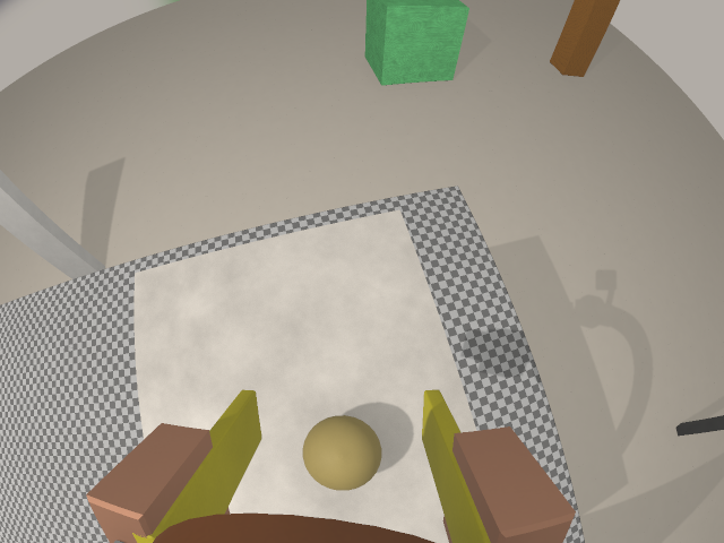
1. which is nearer, the ball at pixel (342, 453) or pixel (130, 167)
(A) pixel (130, 167)
(B) the ball at pixel (342, 453)
(B) the ball at pixel (342, 453)
2. I'd like the distance from the camera to pixel (291, 513).
(A) 0.128 metres
(B) 0.265 metres
(C) 0.549 metres
(B) 0.265 metres
3. I'd like the distance from the camera to pixel (505, 162).
(A) 4.940 metres
(B) 1.607 metres
(C) 3.398 metres
(D) 2.337 metres
(B) 1.607 metres
4. Are the camera and pixel (255, 498) separated by more than 0.4 metres?
(A) Yes
(B) No
(B) No
